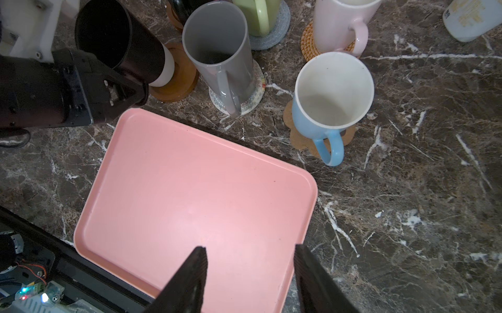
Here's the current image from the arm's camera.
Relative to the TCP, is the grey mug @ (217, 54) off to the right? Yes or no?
no

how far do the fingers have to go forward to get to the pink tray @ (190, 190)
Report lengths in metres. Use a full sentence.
In the pointing direction, the distance still to close between the jaws and the pink tray @ (190, 190) is 0.191 metres.

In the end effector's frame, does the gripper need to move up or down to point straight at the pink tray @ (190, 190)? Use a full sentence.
For pointing at the pink tray @ (190, 190), the required vertical shift in the gripper's frame is down.

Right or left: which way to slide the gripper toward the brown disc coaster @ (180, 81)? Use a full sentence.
The lateral correction needed for the brown disc coaster @ (180, 81) is to the left.

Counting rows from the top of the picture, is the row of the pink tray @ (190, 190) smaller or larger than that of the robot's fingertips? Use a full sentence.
The row number is smaller for the pink tray @ (190, 190).

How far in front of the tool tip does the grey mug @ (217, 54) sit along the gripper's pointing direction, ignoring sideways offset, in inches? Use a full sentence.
In the gripper's forward direction, the gap from the tips to the grey mug @ (217, 54) measures 10.4 inches.

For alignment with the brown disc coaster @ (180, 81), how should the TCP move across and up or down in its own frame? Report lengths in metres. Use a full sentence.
To line the gripper up with the brown disc coaster @ (180, 81) in its own frame, it should move 0.136 metres to the left and 0.056 metres up.

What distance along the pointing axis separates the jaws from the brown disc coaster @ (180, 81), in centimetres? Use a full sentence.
The axial distance from the jaws to the brown disc coaster @ (180, 81) is 29.3 centimetres.

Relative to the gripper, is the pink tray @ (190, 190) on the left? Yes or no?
yes

